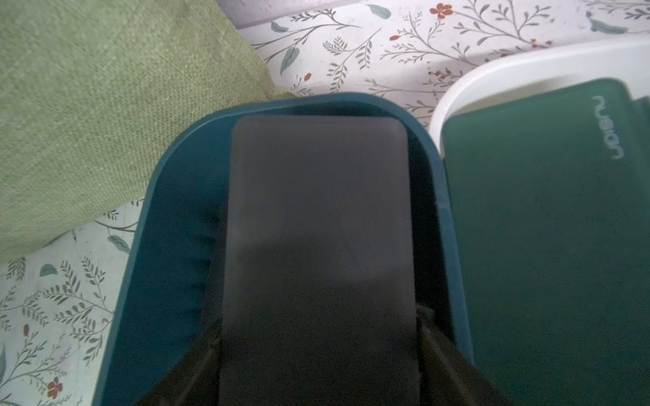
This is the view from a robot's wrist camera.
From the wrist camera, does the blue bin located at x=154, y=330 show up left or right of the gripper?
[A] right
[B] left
[B]
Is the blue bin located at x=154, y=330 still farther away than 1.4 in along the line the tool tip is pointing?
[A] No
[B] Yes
[A]
